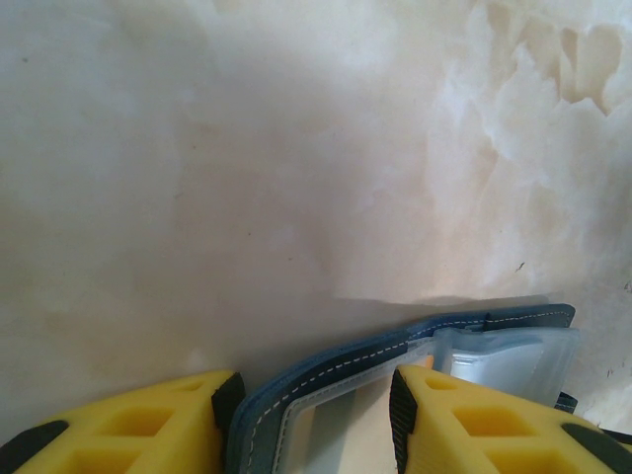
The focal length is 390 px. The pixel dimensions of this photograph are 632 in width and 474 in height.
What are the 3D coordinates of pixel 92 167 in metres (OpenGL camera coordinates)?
(-0.037, 0.012, -0.066)

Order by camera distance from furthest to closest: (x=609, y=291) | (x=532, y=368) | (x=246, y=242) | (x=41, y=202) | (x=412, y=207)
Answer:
(x=609, y=291), (x=532, y=368), (x=412, y=207), (x=246, y=242), (x=41, y=202)

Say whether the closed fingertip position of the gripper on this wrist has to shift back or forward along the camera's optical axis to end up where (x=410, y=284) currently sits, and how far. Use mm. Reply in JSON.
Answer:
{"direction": "forward", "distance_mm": 20}

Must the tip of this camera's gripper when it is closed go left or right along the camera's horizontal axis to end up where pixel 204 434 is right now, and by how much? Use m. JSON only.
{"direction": "left", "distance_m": 0.020}

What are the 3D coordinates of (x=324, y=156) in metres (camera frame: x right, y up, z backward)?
(0.003, 0.019, -0.088)

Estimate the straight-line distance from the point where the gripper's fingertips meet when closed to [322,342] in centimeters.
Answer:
1.2

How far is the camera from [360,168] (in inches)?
3.71

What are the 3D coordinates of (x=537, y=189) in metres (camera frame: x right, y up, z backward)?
(0.080, 0.018, -0.135)

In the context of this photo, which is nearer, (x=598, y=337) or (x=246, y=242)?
(x=246, y=242)

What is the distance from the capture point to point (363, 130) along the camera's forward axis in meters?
0.092

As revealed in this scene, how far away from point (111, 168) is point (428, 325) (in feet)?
0.303

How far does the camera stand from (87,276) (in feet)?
0.228

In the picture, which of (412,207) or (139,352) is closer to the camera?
(139,352)

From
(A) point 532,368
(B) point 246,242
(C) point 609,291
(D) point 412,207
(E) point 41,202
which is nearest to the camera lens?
(E) point 41,202

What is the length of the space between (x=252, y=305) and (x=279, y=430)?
0.027m

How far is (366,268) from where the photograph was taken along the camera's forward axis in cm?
10.3

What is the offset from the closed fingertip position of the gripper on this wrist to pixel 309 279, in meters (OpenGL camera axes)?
(-0.001, 0.025, -0.001)

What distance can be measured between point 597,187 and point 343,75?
13.2 cm

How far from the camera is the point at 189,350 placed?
8.3 cm

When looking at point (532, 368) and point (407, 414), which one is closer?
point (407, 414)

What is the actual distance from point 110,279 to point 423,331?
82 mm

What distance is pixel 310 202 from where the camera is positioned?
89 millimetres

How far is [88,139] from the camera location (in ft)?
0.211

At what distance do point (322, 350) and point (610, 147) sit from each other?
14.3 cm

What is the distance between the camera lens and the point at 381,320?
0.111 metres

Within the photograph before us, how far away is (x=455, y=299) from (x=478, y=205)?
31 mm

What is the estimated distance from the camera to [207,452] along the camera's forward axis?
7.4cm
